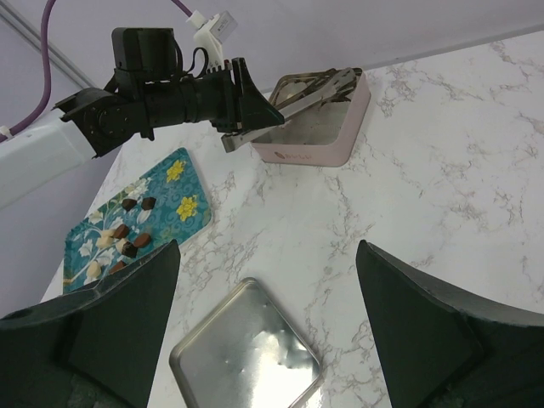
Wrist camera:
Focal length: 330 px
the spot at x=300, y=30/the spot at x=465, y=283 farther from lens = the spot at x=300, y=30
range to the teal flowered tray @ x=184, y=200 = 69.6cm
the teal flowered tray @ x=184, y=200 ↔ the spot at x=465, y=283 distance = 52.3cm
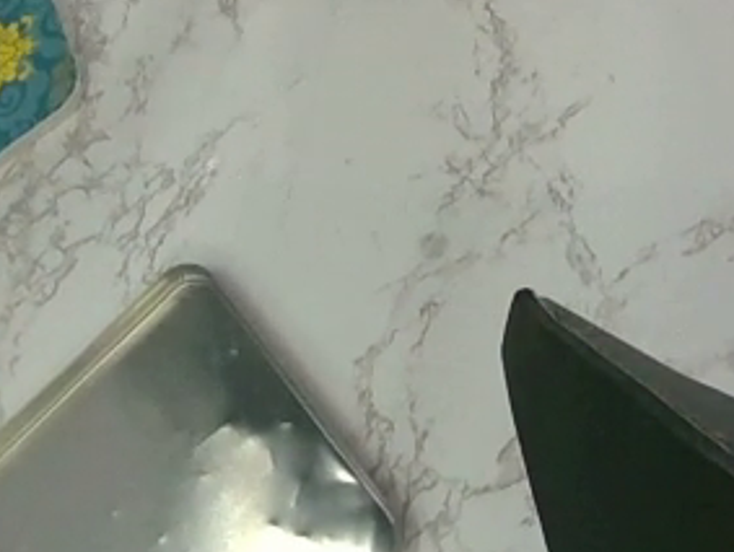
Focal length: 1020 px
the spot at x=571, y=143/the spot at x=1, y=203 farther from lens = the spot at x=1, y=203
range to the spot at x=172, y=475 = 47.7cm
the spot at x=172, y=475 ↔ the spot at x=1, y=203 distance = 21.7cm
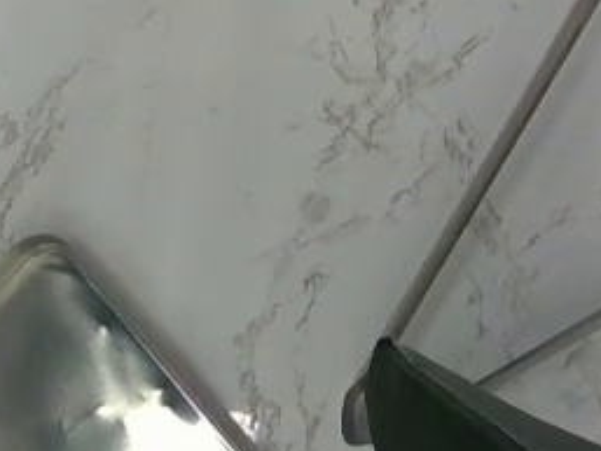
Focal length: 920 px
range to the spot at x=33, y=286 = 41.0cm
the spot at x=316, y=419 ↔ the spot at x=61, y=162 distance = 17.1cm
